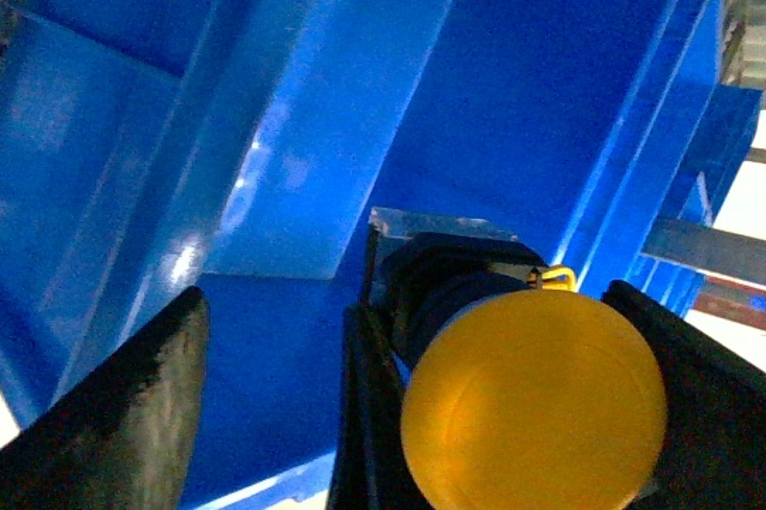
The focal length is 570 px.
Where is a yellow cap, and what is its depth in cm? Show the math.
Location: (536, 403)
Endpoints: (404, 399), (664, 399)
Size in pixels = 664 - 404 = 260 px
Actual size: about 3.6 cm
Depth = focal length * actual size / size in pixels = 570 * 3.6 / 260 = 7.9 cm
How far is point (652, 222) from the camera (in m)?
0.71
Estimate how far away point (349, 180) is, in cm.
44.1
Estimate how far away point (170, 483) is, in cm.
8.5
